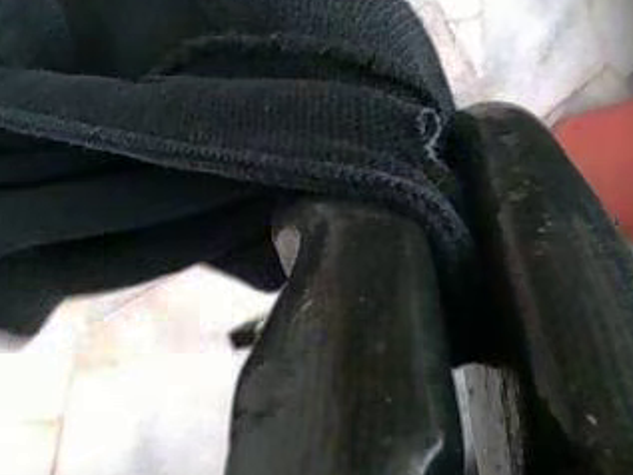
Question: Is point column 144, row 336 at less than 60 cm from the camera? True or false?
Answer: false

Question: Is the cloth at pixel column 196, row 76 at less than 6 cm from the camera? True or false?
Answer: false

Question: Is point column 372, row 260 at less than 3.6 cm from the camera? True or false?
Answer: false

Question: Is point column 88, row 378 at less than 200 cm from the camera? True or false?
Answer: true

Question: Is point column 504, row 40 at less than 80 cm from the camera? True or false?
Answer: false

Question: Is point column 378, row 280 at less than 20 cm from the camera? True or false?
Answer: true

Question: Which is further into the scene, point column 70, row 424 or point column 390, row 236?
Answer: point column 70, row 424

